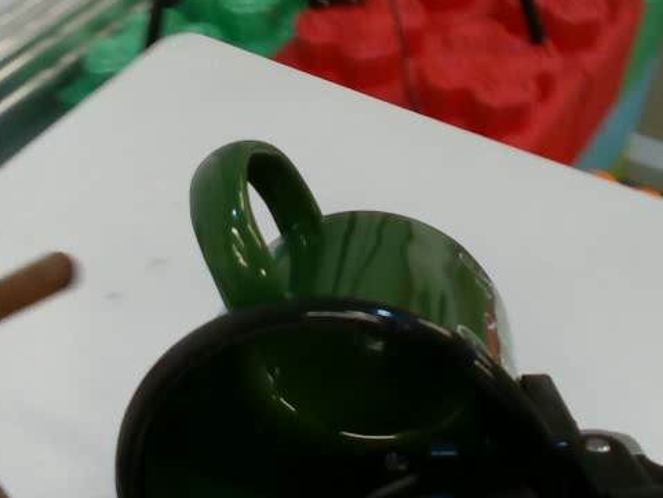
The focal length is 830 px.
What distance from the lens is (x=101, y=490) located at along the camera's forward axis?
0.48m

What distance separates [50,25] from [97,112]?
0.20 meters

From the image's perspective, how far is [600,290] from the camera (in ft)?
1.81

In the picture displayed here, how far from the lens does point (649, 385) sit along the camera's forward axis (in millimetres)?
501

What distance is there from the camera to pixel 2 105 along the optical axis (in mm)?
825

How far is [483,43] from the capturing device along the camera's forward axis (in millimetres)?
833

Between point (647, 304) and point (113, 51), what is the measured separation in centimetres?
58.7

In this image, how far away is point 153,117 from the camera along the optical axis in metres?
0.70

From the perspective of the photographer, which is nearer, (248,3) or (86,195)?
(86,195)

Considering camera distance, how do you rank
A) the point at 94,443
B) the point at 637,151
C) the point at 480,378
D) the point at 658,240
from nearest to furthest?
the point at 480,378 → the point at 94,443 → the point at 658,240 → the point at 637,151

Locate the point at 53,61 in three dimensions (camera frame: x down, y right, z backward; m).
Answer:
(-0.188, -0.279, -0.864)

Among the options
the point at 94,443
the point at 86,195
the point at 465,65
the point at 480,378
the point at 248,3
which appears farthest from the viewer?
the point at 248,3

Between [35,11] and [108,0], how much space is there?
78 mm

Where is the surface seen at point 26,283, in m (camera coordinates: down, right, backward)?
(0.008, -0.066, -0.186)

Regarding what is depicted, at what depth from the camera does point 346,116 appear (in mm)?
687

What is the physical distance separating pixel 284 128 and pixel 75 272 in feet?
1.65

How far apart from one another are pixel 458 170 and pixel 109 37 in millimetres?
441

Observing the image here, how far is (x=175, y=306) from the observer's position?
565mm

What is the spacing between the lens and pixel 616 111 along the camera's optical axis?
1063 mm

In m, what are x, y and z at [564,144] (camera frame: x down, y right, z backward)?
(-0.112, 0.248, -0.887)

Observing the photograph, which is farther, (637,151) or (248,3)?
(637,151)

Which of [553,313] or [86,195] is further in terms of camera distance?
[86,195]

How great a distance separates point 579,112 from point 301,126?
360 mm
